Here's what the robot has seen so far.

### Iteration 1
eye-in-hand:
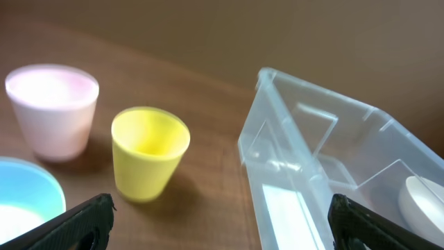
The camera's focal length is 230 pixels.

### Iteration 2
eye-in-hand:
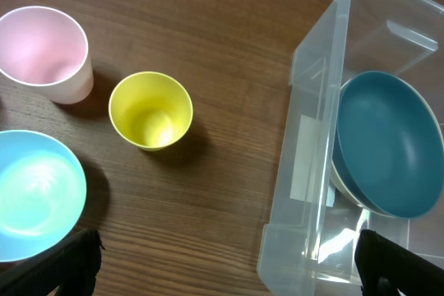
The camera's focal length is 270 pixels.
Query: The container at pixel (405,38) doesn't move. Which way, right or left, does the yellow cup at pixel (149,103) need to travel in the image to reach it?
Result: right
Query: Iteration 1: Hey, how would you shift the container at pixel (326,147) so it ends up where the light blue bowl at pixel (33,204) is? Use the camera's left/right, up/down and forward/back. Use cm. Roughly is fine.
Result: 38 left; 3 down; 26 back
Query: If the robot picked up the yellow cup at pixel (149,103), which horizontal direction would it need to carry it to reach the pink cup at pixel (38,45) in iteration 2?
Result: left
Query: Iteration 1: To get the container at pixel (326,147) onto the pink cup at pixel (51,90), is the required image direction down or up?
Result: up
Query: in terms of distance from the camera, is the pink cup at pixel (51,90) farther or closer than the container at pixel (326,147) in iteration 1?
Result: closer
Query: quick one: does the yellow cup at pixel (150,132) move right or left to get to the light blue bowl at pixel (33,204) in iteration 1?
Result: left
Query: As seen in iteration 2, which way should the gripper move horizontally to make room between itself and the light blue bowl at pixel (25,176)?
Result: right
